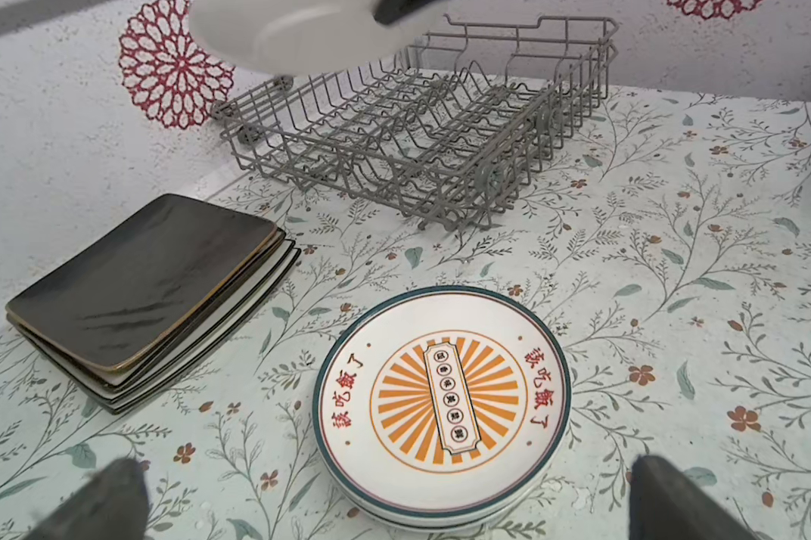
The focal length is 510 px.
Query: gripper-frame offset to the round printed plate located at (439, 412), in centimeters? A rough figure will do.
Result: 4 cm right / 20 cm down / 20 cm forward.
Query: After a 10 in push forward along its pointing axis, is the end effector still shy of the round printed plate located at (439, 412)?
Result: No.
